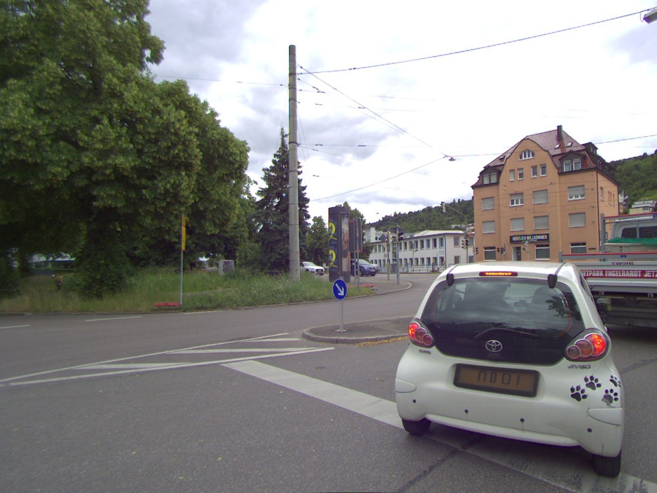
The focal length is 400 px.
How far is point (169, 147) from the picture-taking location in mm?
15539

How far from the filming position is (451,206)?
34.9 m

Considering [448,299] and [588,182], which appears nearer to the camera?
[448,299]

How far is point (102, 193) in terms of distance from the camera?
14919mm

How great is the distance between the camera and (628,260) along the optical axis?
21.4ft

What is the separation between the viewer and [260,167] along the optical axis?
33.0m

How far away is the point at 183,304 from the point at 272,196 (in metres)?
17.4

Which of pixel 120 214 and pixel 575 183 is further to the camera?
pixel 575 183

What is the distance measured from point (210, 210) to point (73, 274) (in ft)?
19.8

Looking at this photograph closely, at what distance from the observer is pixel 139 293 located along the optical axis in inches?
637

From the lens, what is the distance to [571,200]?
155ft

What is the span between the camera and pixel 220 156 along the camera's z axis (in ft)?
62.4

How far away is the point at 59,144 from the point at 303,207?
20.1 meters

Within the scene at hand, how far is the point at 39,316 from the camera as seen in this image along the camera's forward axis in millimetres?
13466

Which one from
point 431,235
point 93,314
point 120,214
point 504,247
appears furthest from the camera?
point 431,235

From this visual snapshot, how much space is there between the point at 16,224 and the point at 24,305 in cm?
894

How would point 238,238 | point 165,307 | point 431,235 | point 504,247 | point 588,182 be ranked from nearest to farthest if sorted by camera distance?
point 165,307
point 238,238
point 588,182
point 504,247
point 431,235

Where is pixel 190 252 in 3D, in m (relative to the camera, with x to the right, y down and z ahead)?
(-11.75, 0.47, 35.62)

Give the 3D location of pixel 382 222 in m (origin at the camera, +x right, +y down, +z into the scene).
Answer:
(3.93, -1.64, 28.70)

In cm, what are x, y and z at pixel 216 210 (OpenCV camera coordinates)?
(-531, -164, 1971)

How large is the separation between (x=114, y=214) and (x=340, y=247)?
518 inches

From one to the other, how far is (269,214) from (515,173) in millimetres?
36437

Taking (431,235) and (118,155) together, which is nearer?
(118,155)
